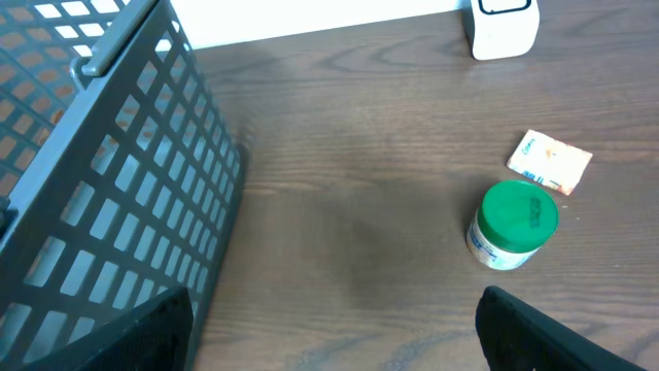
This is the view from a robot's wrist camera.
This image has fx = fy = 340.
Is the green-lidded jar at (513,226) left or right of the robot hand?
right
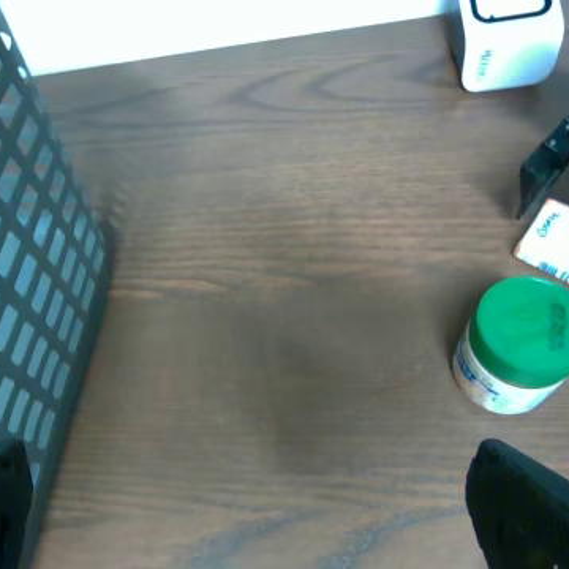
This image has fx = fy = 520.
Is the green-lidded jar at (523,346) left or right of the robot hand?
right
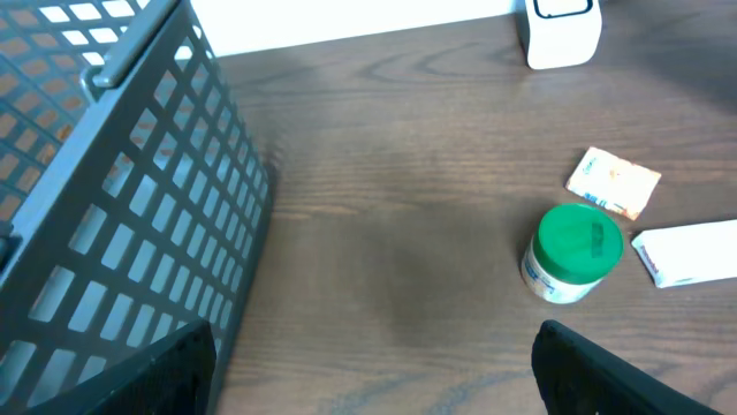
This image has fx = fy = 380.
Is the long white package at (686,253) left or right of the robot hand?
right
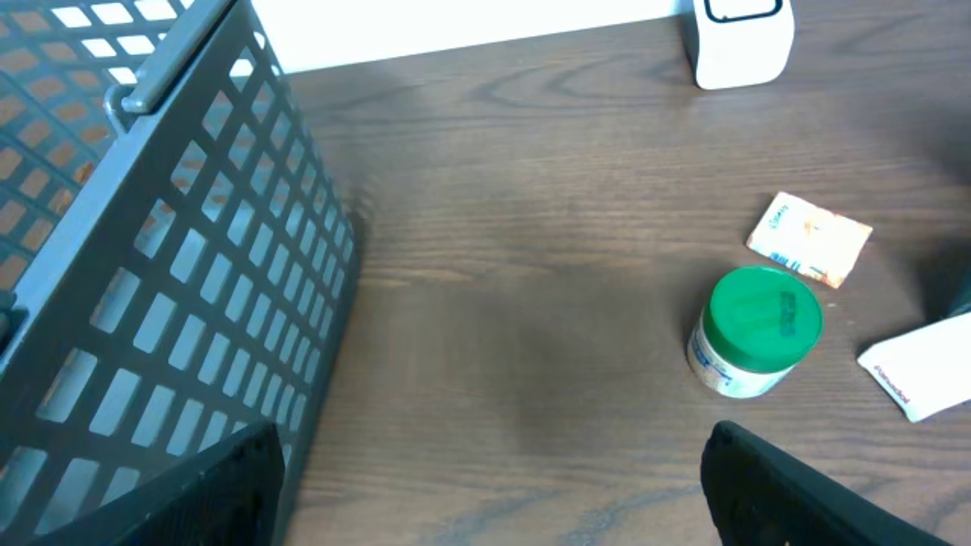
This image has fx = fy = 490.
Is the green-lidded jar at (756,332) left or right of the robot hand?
right
